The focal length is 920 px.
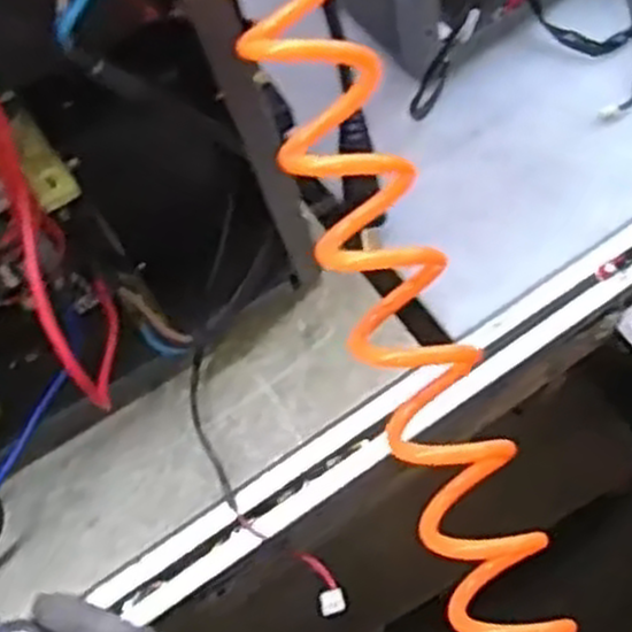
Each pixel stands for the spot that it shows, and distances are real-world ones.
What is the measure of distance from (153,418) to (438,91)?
1.118 feet

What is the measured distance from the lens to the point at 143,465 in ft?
2.124

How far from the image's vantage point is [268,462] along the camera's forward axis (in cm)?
63.8

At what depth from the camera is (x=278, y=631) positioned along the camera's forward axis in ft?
4.066

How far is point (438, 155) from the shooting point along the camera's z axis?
72.2 centimetres

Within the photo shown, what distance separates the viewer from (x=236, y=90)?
51.5 cm

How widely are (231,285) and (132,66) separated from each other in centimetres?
16.5

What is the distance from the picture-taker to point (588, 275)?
65.6 cm

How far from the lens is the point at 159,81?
564 millimetres

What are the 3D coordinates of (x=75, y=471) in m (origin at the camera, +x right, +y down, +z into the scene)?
(-0.159, 0.107, 0.656)

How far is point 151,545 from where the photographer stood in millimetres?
624

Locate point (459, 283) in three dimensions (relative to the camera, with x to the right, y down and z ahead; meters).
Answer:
(0.108, -0.024, 0.679)

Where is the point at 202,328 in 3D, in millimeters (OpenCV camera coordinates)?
(-75, 9, 657)

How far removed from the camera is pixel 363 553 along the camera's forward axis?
126.0 cm

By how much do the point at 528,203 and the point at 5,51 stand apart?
376mm
